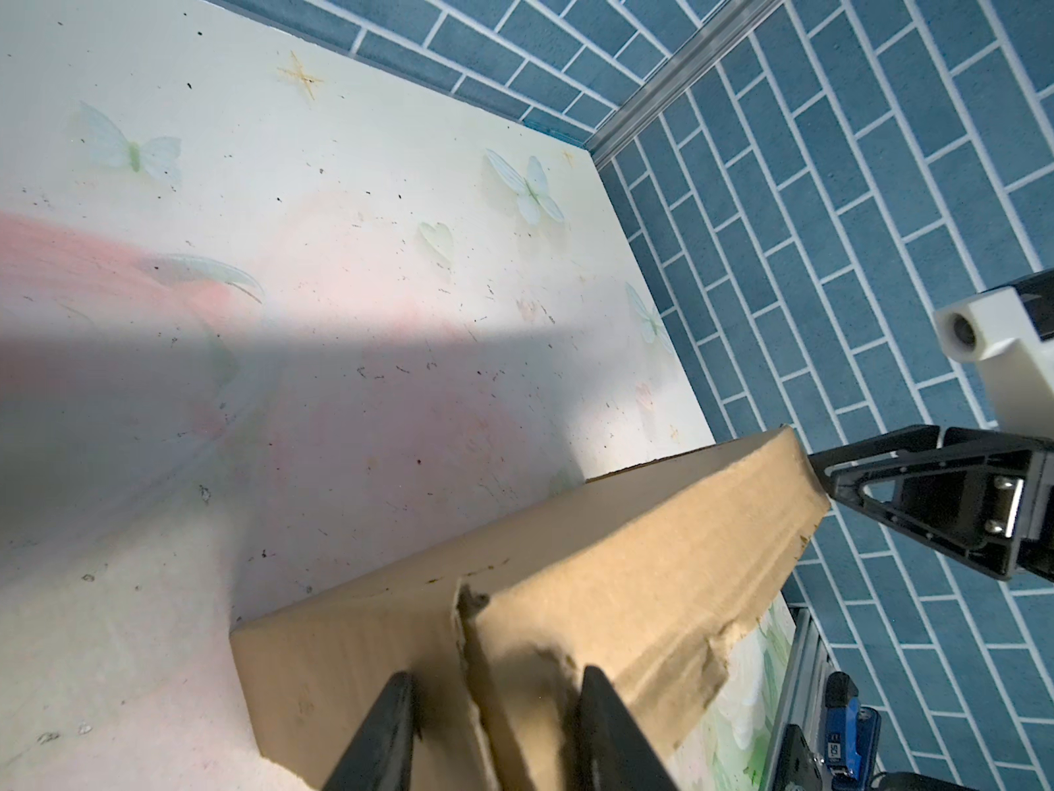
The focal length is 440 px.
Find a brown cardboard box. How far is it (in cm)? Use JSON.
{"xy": [625, 578], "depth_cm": 12.0}
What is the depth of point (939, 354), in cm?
52.3
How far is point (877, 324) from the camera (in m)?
0.551
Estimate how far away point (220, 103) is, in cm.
27.1
